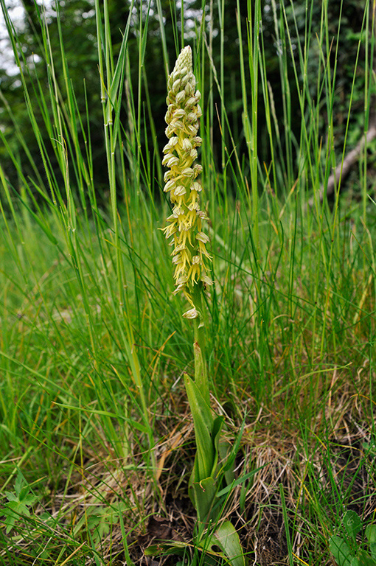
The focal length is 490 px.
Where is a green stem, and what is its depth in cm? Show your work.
Location: (200, 346)
Endpoints: (197, 285), (209, 404)
Span in the image = sqrt((209 - 197)^2 + (404 - 285)^2) = 120 px
Physical span ≈ 6.8 cm
Distance from the camera = focal length * physical span / span in the image = 490 * 6.8 / 120 = 27.8 cm
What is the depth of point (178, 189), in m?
0.25
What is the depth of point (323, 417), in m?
0.33
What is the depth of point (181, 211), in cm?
25.6
